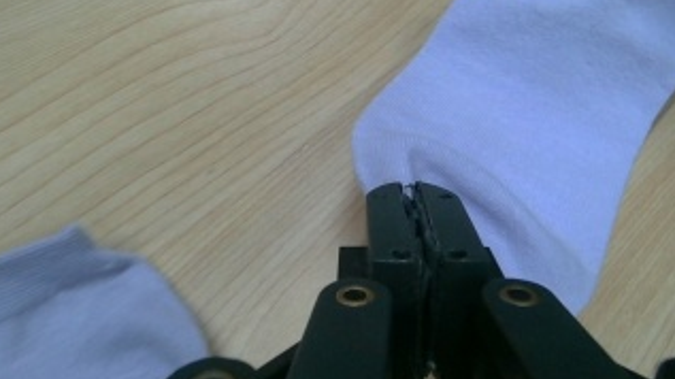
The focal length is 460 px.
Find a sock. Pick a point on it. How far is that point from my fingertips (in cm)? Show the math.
Where the fingertips would meet: at (401, 222), depth ~ 11.2 cm
Sock: at (512, 118), depth ~ 16.5 cm
Forward = object depth - fingertip depth = 16.5 - 11.2 = 5.3 cm
Right of the fingertips ~ 4.5 cm
Down from the fingertips ~ -3.4 cm
Total distance = sqrt(forward**2 + right**2 + down**2) = sqrt(5.3**2 + 4.5**2 + (-3.4)**2) = 7.7 cm
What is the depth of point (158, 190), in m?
0.146
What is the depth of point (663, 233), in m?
0.153
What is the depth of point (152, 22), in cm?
17.6
